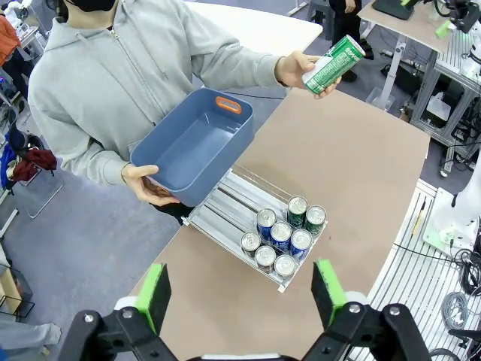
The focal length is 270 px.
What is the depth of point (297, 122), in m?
0.975
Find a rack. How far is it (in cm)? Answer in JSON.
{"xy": [226, 214], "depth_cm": 84.1}
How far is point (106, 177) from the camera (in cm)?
63.1
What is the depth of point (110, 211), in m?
1.948
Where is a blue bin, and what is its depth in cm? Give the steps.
Pixel: (198, 142)
Endpoints: (160, 184), (232, 98)
Apparent size = sqrt((232 - 160)^2 + (184 - 98)^2) = 112 px
Actual size: about 28.7 cm
Distance = focal length * actual size / apparent size = 270 * 28.7 / 112 = 69.2 cm
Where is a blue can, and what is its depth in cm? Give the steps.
Pixel: (281, 231)
Endpoints: (271, 237), (290, 237)
Apparent size = 290 - 271 = 19 px
Actual size: about 4.6 cm
Distance = focal length * actual size / apparent size = 270 * 4.6 / 19 = 65.4 cm
